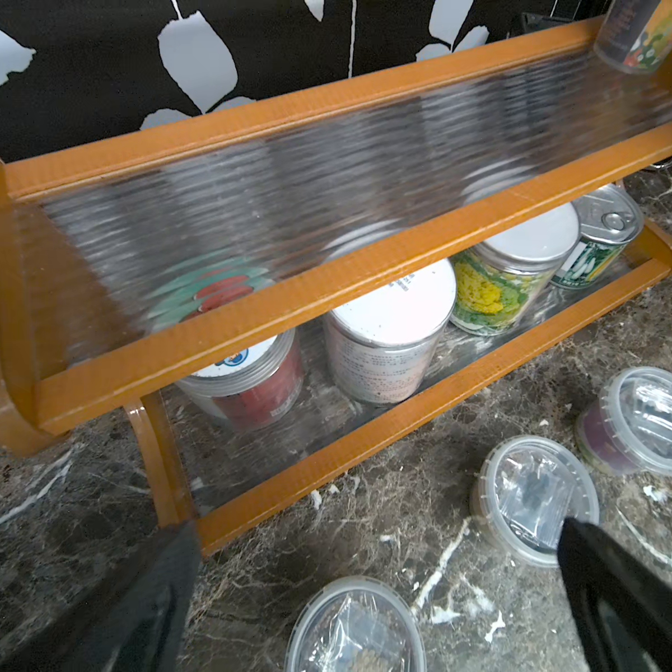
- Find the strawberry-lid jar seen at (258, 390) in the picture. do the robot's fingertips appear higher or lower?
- Lower.
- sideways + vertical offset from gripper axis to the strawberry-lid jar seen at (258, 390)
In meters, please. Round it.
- Left by 0.07 m, down by 0.05 m.
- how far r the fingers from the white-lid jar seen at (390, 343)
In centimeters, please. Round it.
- ~12 cm.
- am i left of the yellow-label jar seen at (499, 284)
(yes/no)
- Yes.
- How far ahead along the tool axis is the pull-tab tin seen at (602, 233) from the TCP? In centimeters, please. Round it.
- ~25 cm.
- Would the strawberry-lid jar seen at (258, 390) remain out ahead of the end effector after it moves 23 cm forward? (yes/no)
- No.
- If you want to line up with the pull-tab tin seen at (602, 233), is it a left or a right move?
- Right.
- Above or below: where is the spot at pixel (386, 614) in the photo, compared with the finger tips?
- Below.
